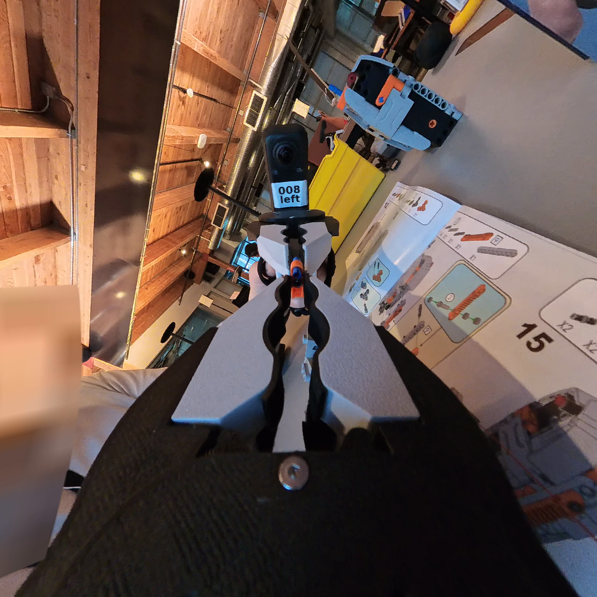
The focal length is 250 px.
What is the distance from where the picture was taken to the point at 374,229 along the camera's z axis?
32.3 centimetres

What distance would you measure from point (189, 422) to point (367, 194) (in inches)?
17.35

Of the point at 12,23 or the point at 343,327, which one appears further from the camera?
the point at 12,23

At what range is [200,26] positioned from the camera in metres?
3.84

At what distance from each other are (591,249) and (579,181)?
0.04m

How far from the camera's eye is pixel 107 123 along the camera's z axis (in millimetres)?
2468

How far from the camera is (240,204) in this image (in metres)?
2.87

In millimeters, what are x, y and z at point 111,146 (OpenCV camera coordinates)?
(-1924, -1568, 2581)

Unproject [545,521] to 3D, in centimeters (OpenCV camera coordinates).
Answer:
(6.5, 5.9, 6.6)

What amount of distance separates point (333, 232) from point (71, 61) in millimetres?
3548

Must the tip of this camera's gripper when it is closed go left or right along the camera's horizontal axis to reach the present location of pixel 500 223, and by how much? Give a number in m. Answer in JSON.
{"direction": "right", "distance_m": 0.101}

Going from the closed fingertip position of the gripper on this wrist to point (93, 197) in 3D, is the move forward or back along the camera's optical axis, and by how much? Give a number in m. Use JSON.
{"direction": "forward", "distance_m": 2.742}

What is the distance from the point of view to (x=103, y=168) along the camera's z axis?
8.873ft

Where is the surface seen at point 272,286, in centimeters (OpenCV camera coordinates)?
(-1.2, -0.6, 12.0)

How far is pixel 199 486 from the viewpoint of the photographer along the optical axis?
4.8cm

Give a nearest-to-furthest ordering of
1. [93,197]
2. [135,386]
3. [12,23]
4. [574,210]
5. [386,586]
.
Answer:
1. [386,586]
2. [574,210]
3. [135,386]
4. [12,23]
5. [93,197]

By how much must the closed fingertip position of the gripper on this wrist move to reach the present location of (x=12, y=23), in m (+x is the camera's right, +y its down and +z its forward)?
(-2.249, -2.147, 1.817)

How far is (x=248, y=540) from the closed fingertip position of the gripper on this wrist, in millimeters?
124

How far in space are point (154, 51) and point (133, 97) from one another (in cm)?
43.8

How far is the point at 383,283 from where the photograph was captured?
0.21 meters

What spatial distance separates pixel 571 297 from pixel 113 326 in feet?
16.68

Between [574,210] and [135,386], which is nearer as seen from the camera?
[574,210]

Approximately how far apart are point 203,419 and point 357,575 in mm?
44

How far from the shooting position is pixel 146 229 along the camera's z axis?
308.9 centimetres

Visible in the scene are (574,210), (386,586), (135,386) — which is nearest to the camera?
(386,586)

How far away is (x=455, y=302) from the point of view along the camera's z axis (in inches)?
5.05

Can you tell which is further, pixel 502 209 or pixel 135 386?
pixel 135 386
